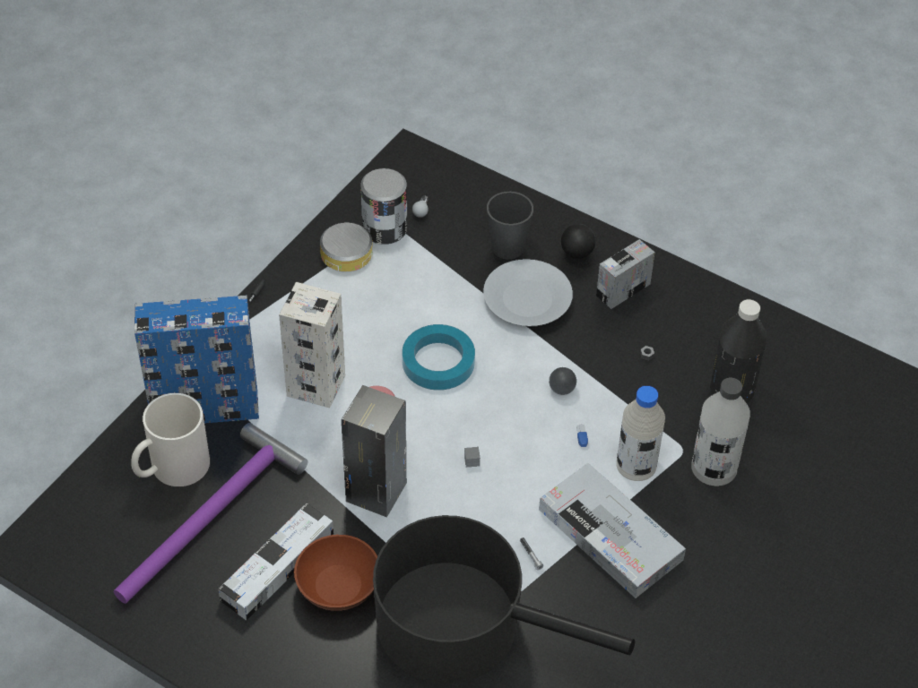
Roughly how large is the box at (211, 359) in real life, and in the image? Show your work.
True size ≈ 16.2 cm
Edges: (140, 365), (253, 356)
Apparent size = sqrt((253 - 140)^2 + (365 - 356)^2) = 113 px
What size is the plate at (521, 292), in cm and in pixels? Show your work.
True size ≈ 14.2 cm
Edges: (483, 292), (572, 292)
Apparent size = 572 - 483 = 89 px
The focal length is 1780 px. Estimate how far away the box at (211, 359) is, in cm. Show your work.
Distance from the camera = focal length * true size / apparent size = 1780 * 16.2 / 113 = 255.2 cm
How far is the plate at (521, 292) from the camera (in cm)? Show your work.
Distance from the camera = focal length * true size / apparent size = 1780 * 14.2 / 89 = 284.0 cm
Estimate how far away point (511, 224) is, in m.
2.83
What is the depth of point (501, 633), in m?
2.36
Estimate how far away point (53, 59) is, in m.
4.17
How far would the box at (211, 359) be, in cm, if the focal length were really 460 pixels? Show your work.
Distance from the camera = focal length * true size / apparent size = 460 * 16.2 / 113 = 65.9 cm
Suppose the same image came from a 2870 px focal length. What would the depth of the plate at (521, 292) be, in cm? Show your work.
Distance from the camera = focal length * true size / apparent size = 2870 * 14.2 / 89 = 457.9 cm
